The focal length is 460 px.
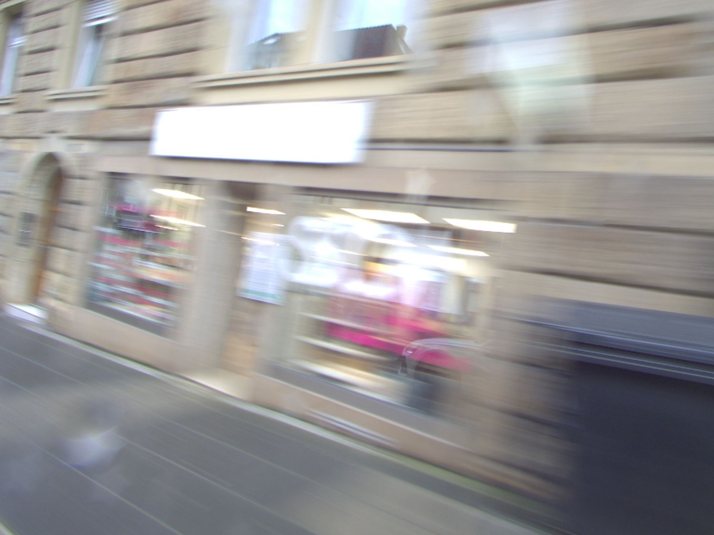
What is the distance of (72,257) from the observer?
276 inches

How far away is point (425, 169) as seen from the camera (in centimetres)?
407

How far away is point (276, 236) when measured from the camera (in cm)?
488

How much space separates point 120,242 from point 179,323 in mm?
1965

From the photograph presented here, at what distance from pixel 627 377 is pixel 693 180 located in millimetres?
1690

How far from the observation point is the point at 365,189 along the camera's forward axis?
4.35 meters

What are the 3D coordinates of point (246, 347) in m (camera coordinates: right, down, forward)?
(-1.91, 1.35, 7.94)

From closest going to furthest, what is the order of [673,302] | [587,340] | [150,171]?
[587,340]
[673,302]
[150,171]

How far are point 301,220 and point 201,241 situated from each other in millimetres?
1338

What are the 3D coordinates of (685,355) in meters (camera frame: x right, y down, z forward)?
(1.50, 0.39, 2.05)

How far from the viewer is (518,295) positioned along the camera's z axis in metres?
3.50

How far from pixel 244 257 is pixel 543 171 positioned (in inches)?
152

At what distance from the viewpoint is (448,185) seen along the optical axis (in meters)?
3.93

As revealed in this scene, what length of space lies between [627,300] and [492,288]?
94 cm

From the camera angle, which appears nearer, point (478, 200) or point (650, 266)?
point (650, 266)

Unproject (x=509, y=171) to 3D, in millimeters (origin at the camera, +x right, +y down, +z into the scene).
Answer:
(1230, -745, 3675)

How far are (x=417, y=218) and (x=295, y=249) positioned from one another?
1.48 metres

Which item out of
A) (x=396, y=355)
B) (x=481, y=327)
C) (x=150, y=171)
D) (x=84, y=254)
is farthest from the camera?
(x=84, y=254)

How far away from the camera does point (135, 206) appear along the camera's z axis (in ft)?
22.0

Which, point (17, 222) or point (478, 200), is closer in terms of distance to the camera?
point (478, 200)

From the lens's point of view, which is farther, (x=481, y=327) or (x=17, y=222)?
(x=17, y=222)

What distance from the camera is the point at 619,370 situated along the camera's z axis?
2144 mm

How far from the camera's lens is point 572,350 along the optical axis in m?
2.27
